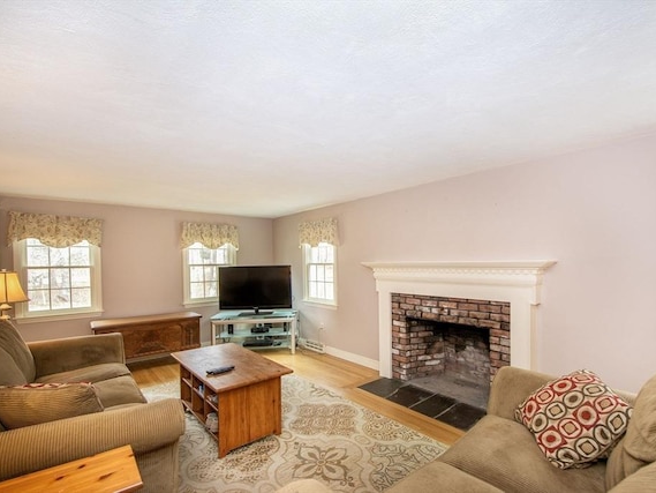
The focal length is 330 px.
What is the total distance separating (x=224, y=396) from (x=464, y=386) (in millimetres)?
2560

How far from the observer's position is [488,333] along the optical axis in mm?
3413

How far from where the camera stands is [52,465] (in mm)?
1483

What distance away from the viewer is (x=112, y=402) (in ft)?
7.68

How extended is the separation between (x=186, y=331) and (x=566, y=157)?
4943mm

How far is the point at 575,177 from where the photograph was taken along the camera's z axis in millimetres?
2557

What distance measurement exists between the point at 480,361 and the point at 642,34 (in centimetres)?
318

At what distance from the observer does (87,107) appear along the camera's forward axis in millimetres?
1862

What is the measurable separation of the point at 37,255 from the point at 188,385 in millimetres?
2983

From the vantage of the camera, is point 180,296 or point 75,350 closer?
point 75,350

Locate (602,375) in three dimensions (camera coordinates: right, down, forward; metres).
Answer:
(2.12, 1.00, 2.44)

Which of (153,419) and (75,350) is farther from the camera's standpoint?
(75,350)

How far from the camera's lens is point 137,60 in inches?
55.8

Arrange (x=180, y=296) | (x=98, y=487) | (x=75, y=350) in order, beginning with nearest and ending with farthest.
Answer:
(x=98, y=487) → (x=75, y=350) → (x=180, y=296)

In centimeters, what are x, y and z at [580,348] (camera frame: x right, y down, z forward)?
(203, 81, 255)

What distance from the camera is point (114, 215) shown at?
490cm

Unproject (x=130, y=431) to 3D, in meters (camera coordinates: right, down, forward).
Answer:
(-0.94, 0.89, 1.64)

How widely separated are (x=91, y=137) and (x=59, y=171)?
1.18m

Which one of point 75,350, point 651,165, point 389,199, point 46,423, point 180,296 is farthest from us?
point 180,296

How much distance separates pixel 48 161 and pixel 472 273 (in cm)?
383

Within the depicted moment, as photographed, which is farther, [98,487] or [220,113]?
[220,113]

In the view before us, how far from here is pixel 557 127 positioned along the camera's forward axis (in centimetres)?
211

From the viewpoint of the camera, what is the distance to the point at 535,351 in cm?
279
